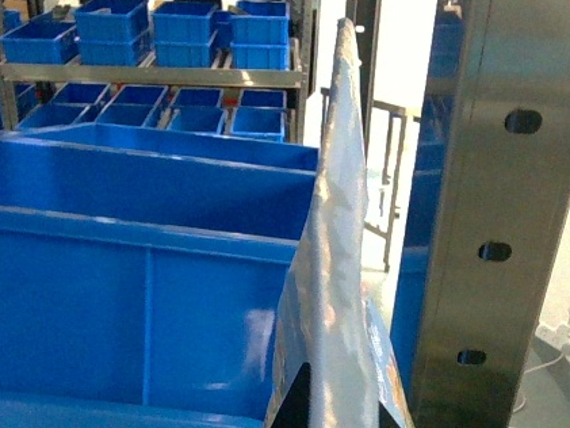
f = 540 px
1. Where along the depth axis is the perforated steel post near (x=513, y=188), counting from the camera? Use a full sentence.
From the viewpoint of this photo, the perforated steel post near (x=513, y=188) is 20.0 centimeters away.
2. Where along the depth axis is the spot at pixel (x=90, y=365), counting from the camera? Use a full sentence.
From the viewpoint of this photo, the spot at pixel (x=90, y=365) is 40.8 centimeters away.
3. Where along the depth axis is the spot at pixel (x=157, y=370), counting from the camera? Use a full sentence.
From the viewpoint of this photo, the spot at pixel (x=157, y=370) is 40.5 centimeters away.
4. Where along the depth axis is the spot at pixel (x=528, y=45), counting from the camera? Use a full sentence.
From the viewpoint of this photo, the spot at pixel (x=528, y=45) is 18.3 centimeters away.
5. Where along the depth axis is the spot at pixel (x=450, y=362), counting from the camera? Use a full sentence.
From the viewpoint of this photo, the spot at pixel (x=450, y=362) is 23.0 centimeters away.
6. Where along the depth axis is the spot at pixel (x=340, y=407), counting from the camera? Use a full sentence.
From the viewpoint of this photo, the spot at pixel (x=340, y=407) is 7.8 centimeters away.
